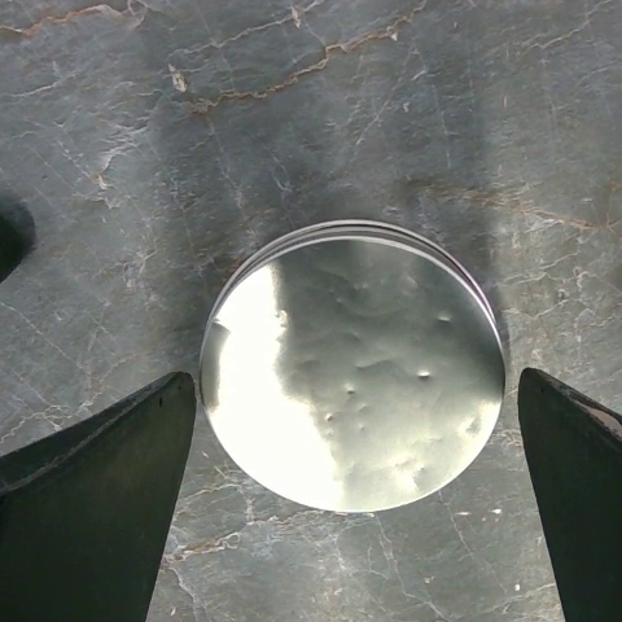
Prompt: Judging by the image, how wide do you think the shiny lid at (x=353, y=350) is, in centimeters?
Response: ~8.1 cm

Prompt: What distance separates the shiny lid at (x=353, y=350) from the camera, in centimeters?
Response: ~14.8 cm

